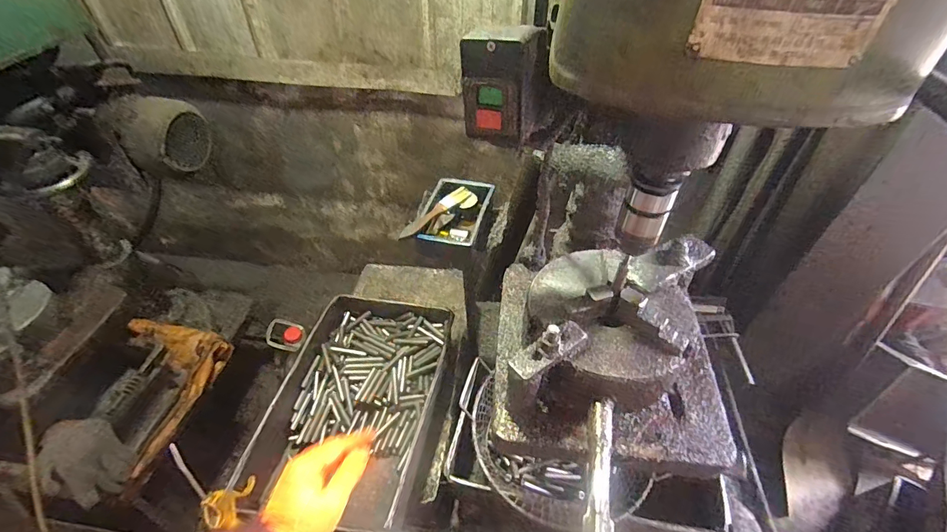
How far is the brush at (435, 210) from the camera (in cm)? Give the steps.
Opposite edges: (396, 238), (467, 189)
True span parallel to the image plane ≈ 13.6 cm
Span in pixels = √((467 − 396)² + (238 − 189)²) = 86 px
Focal length ≈ 430 px
Distance from the camera = focal length × true span / span in pixels = 430 × 13.6 / 86 = 68.0 cm
